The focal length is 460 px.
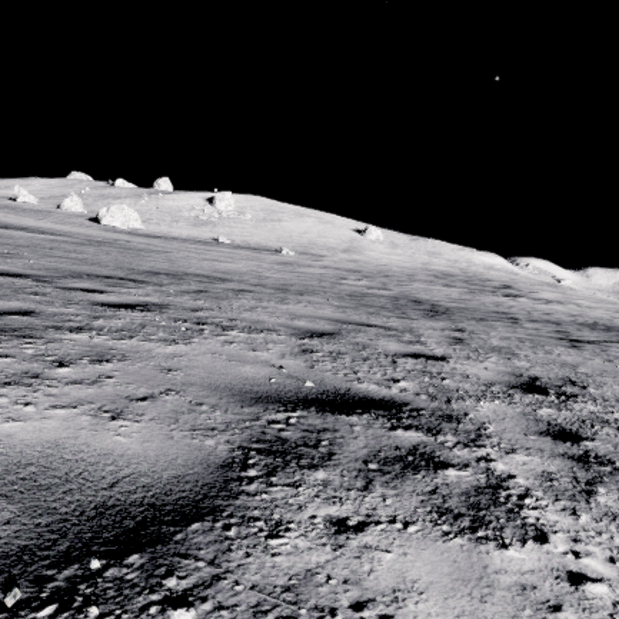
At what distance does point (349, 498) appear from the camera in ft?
5.78

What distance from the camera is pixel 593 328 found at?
15.6 m

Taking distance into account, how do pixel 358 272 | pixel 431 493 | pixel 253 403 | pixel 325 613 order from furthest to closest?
pixel 358 272, pixel 253 403, pixel 431 493, pixel 325 613

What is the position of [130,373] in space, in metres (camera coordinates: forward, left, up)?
(2.67, 1.06, -0.37)

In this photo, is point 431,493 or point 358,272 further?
point 358,272

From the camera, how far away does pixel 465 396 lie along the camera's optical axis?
3.61 metres

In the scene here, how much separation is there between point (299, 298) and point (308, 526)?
8205 millimetres

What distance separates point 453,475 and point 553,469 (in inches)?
24.9

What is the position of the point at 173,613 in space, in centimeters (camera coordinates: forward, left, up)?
(109, 31, -67)

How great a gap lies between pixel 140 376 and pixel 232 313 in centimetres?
312

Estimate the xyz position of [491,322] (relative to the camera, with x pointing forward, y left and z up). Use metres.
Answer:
(11.92, -4.44, -0.24)

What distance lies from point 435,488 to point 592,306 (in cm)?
3471

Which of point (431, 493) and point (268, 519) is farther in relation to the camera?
point (431, 493)

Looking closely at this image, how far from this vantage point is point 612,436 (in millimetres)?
3237

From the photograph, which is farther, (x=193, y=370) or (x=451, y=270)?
(x=451, y=270)

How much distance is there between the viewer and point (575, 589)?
150 cm

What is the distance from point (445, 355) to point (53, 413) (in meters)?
4.32

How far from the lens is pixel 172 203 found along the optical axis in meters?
65.8

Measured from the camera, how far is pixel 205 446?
1.94 metres

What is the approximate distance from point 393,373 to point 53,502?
116 inches

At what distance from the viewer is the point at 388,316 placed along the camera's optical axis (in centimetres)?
884

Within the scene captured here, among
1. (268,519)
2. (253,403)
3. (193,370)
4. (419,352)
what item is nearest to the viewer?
(268,519)

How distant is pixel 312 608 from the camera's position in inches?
47.3
